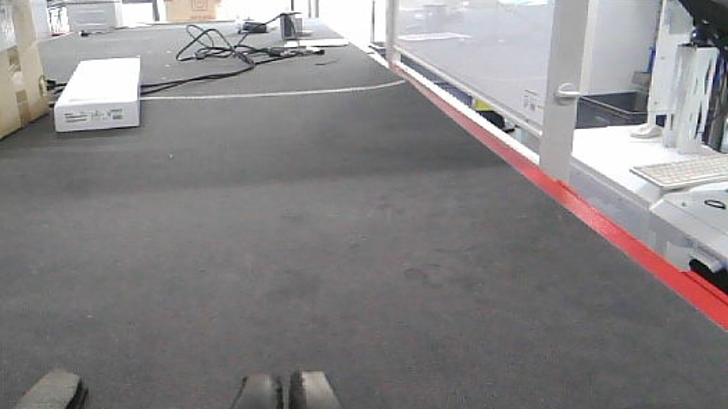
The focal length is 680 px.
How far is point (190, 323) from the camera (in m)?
0.544
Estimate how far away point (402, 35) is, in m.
1.847
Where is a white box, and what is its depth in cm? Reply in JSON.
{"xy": [100, 94], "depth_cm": 126.1}
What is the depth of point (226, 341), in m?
0.514
